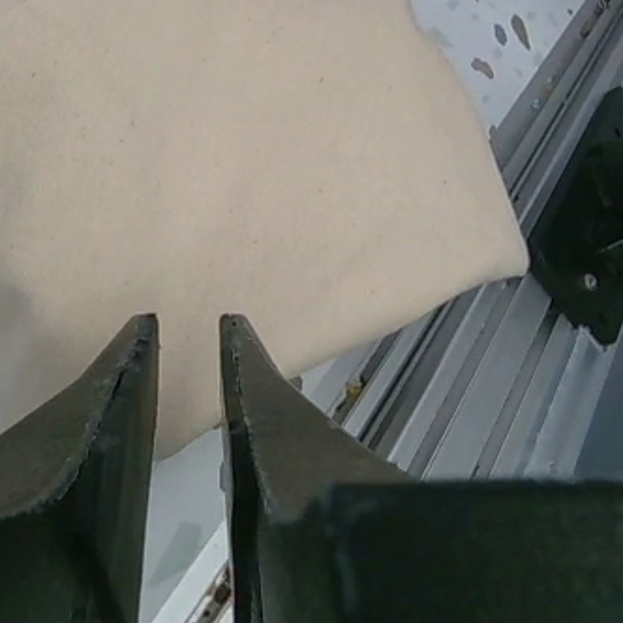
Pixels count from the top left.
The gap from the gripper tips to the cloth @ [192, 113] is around 0.074m.
